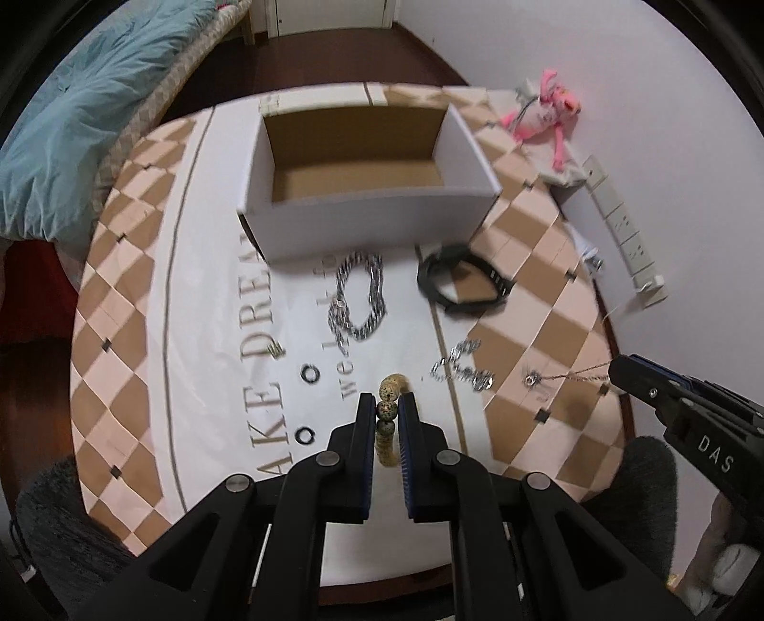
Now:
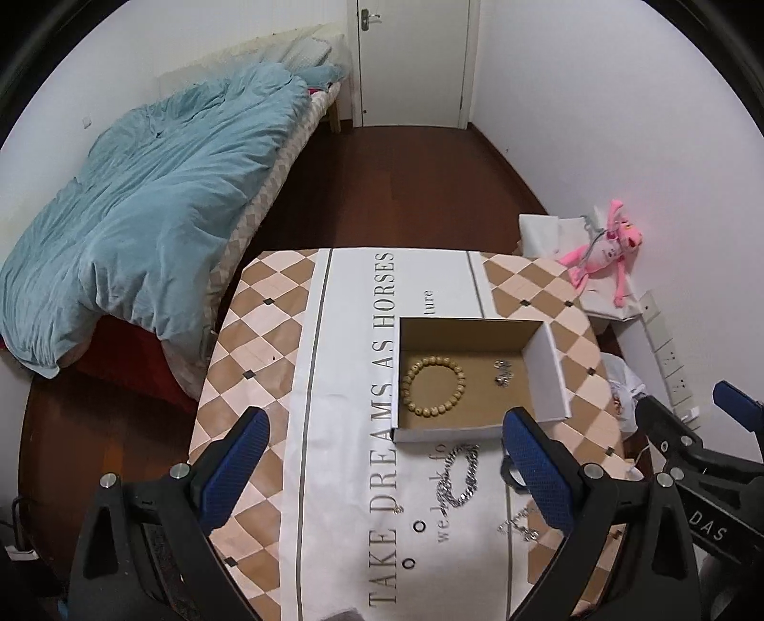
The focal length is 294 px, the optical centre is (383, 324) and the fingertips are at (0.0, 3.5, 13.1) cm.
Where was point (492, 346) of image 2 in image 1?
[391, 148]
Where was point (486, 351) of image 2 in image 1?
[385, 157]
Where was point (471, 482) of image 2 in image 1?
[377, 302]
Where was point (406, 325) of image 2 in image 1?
[271, 123]
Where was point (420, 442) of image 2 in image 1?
[301, 256]
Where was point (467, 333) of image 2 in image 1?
[352, 128]
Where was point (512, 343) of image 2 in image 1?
[417, 144]
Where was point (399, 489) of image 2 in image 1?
[277, 322]
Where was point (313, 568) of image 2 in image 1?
[189, 457]
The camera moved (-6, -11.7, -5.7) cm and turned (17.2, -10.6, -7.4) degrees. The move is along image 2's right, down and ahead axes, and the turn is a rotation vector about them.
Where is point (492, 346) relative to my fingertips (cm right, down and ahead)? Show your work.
Match in image 1: (391, 148)
Lens distortion: too large to triangulate
Depth ≈ 34.8 cm
Right of the camera ≈ 13.5 cm
Down from the camera ≈ 2.6 cm
Offset = (right, down, depth) - fingertips = (13.5, 2.6, 34.8) - (0.0, 3.5, 13.1) = (13.5, -0.9, 21.7) cm
If I closed now, would that point be between the fingertips? no
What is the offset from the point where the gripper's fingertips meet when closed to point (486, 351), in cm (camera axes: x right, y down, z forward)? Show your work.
Match in image 1: (385, 157)
Lens distortion: too large to triangulate
Depth ≈ 36.0 cm
Right of the camera ≈ 13.2 cm
Down from the camera ≈ 3.5 cm
Offset = (right, down, depth) - fingertips = (13.2, 3.5, 36.0) - (0.0, 3.5, 13.1) = (13.2, 0.0, 22.9) cm
If I closed now, would that point be between the fingertips? no
